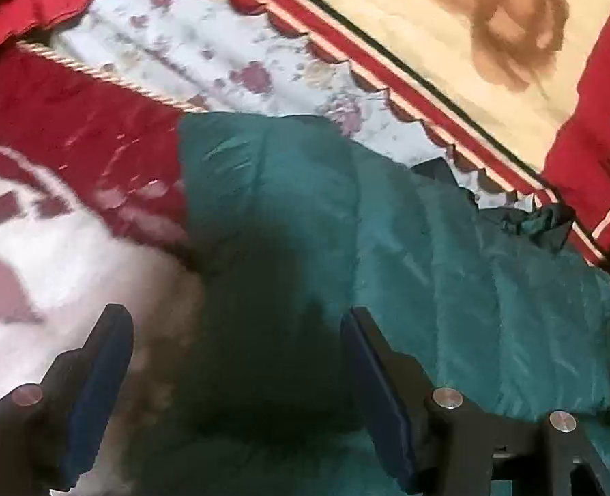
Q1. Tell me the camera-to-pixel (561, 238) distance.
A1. Approximately 0.36 meters

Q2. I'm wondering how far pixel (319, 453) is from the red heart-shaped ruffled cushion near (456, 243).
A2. No red heart-shaped ruffled cushion in view

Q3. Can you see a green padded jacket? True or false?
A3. True

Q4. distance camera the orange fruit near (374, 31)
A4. No orange fruit visible

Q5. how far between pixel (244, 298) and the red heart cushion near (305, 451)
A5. No red heart cushion in this image

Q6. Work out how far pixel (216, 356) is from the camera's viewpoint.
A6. Approximately 0.16 meters

